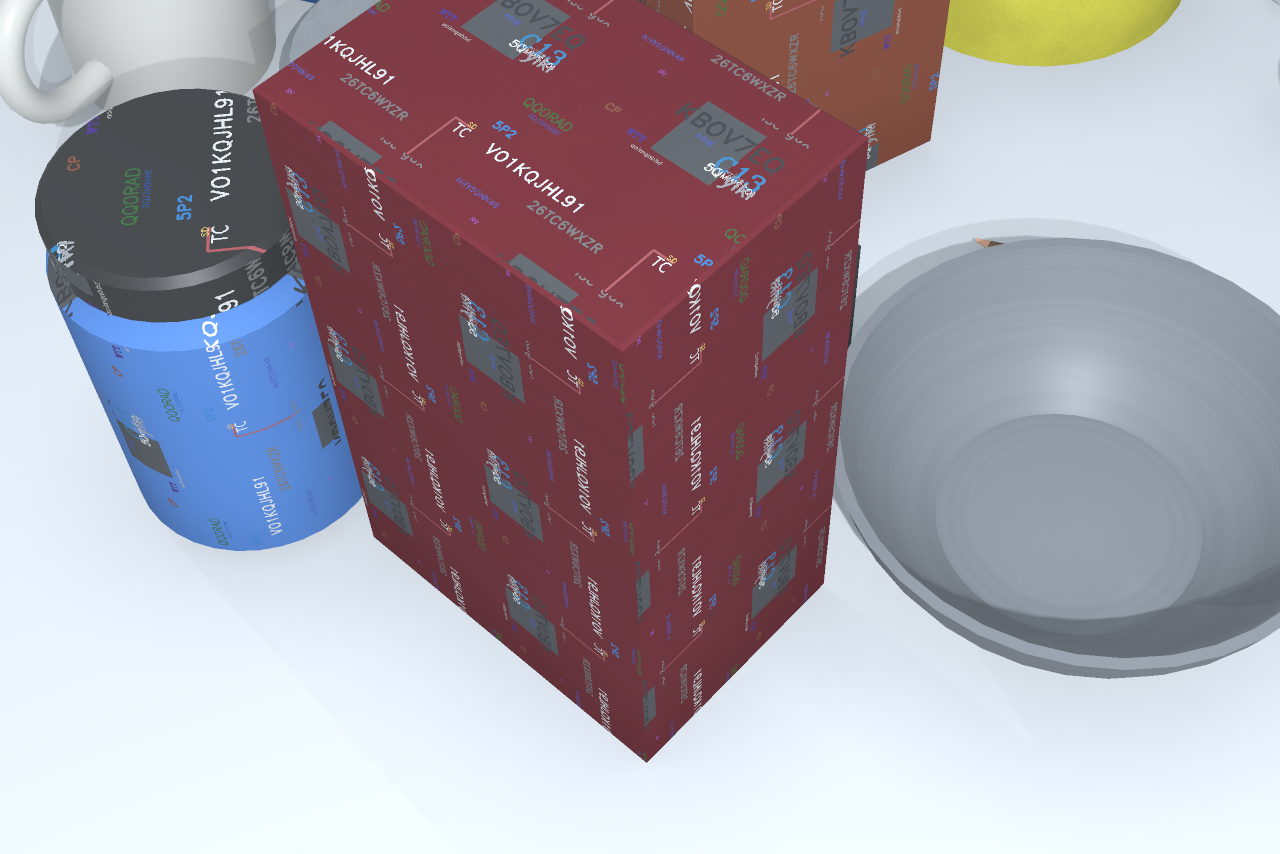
Please determine how far apart the box at (x=579, y=328) and the bowl at (x=1072, y=455) are.
Answer:
8.5 inches
I'd like the distance from the camera to the surface at (x=92, y=59).
Answer:
22.5 inches
Estimate how far from the lens the bowl at (x=1072, y=455) is.
Answer:
19.6 inches
